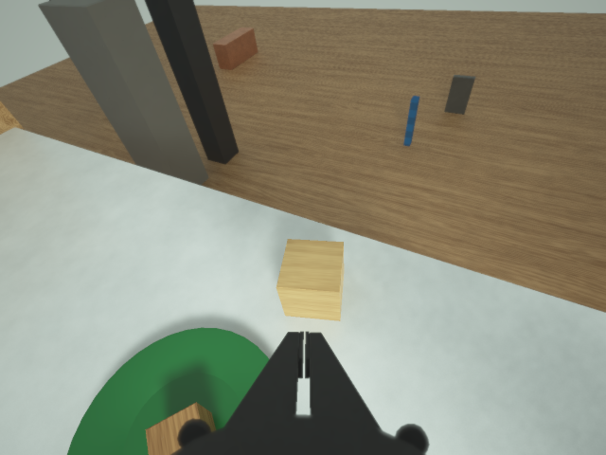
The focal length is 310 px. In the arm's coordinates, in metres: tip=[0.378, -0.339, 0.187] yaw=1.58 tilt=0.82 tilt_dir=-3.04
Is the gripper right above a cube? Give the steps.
Cube: at (170, 427)
Where the gripper would land if lowered straight down: (322, 414)
Error right in the image ~ -0.102 m
Error up in the image ~ -0.016 m
Image right, in the arm's axes = (cos(yaw), sin(yaw)) = (cos(1.58), sin(1.58)) = (-0.009, 1.000)
Image up, in the arm's axes = (-sin(yaw), cos(yaw)) = (-1.000, -0.009)
Move = error right * image right + error up * image up = -0.102 * (-0.009, 1.000) + (-0.016) * (-1.000, -0.009) = (0.017, -0.102) m
New position = tip + move = (0.378, -0.339) + (0.017, -0.102) = (0.395, -0.441) m
Distance to move = sqrt(0.017**2 + (-0.102)**2) = 0.103 m
Lined up (within 0.02 m)? 0.103 >= 0.02, so no
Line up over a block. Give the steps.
Block: at (311, 279)
Where the gripper would land if lowered straight down: (322, 414)
Error right in the image ~ -0.004 m
Error up in the image ~ 0.089 m
Image right, in the arm's axes = (cos(yaw), sin(yaw)) = (cos(1.58), sin(1.58)) = (-0.009, 1.000)
Image up, in the arm's axes = (-sin(yaw), cos(yaw)) = (-1.000, -0.009)
Move = error right * image right + error up * image up = -0.004 * (-0.009, 1.000) + 0.089 * (-1.000, -0.009) = (-0.089, -0.005) m
New position = tip + move = (0.378, -0.339) + (-0.089, -0.005) = (0.289, -0.344) m
Distance to move = sqrt((-0.089)**2 + (-0.005)**2) = 0.089 m
Lined up to begin with (within 0.02 m)? 0.089 >= 0.02, so no
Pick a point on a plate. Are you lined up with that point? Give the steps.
Plate: at (169, 389)
Where the gripper would land if lowered straight down: (322, 414)
Error right in the image ~ -0.130 m
Error up in the image ~ 0.017 m
Image right, in the arm's axes = (cos(yaw), sin(yaw)) = (cos(1.58), sin(1.58)) = (-0.009, 1.000)
Image up, in the arm's axes = (-sin(yaw), cos(yaw)) = (-1.000, -0.009)
Move = error right * image right + error up * image up = -0.130 * (-0.009, 1.000) + 0.017 * (-1.000, -0.009) = (-0.016, -0.130) m
New position = tip + move = (0.378, -0.339) + (-0.016, -0.130) = (0.362, -0.469) m
Distance to move = sqrt((-0.016)**2 + (-0.130)**2) = 0.131 m
Lined up (within 0.02 m)? 0.131 >= 0.02, so no
